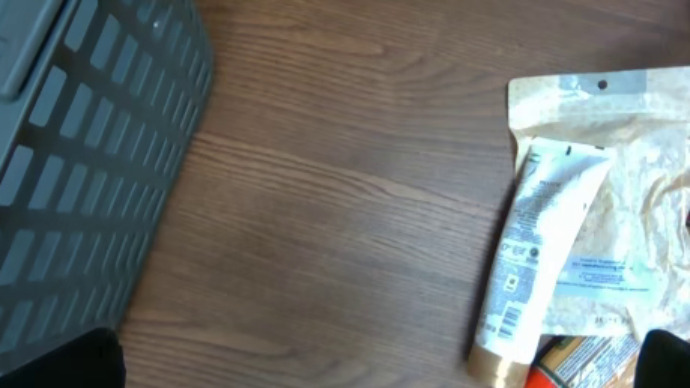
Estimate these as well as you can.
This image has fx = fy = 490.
Of the spot at pixel (x=445, y=300) and the spot at pixel (x=119, y=355), the one farther from the camera is the spot at pixel (x=445, y=300).
The spot at pixel (x=251, y=300) appears at a camera distance of 43 cm.
The distance between the camera and the spot at pixel (x=182, y=154) comes out to 42 cm.
Of the spot at pixel (x=630, y=220) and the spot at pixel (x=0, y=221), the one nearer the lens is the spot at pixel (x=0, y=221).
The spot at pixel (x=116, y=277) is at a depth of 37 cm.
From the spot at pixel (x=0, y=221) to the spot at pixel (x=116, y=277) it is 17 cm.
